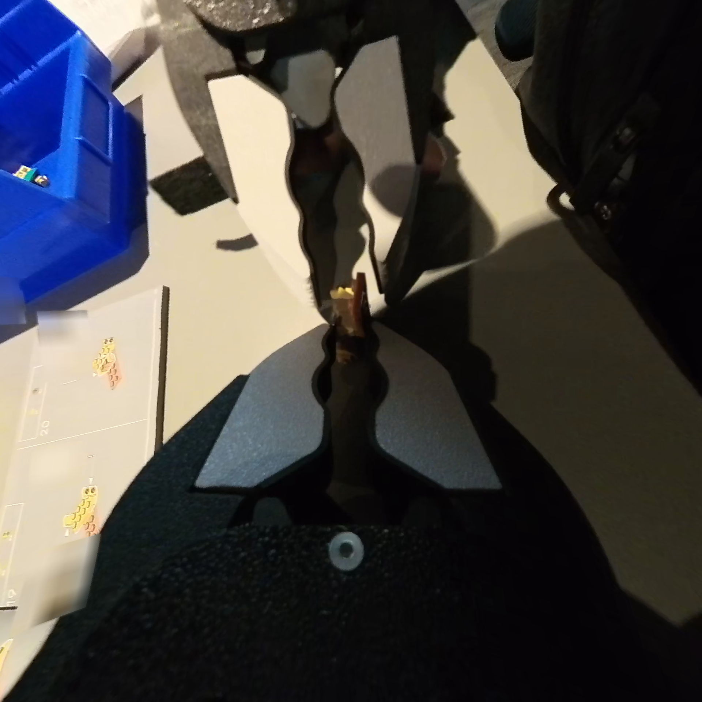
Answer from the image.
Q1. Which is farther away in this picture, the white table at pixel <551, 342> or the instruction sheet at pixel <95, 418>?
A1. The instruction sheet sits farther back.

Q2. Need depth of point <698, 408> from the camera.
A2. I'd say 10.9 cm.

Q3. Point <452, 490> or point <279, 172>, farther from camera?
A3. Point <279, 172> is further.

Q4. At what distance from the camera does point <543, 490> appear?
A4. Somewhere near 6.2 cm.

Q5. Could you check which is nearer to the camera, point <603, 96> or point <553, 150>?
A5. Point <603, 96> is nearer.

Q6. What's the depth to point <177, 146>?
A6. Its depth is about 25.5 cm.

